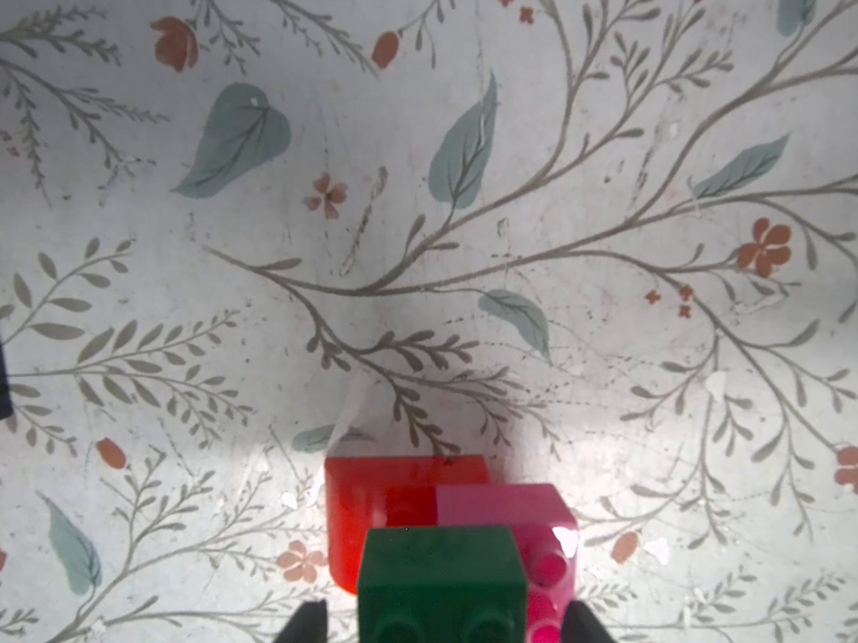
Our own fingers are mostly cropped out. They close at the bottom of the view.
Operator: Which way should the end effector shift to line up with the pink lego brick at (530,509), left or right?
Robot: Right.
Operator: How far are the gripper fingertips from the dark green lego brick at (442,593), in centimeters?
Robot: 1.6 cm.
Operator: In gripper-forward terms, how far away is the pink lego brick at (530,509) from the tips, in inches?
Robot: 0.8 in.
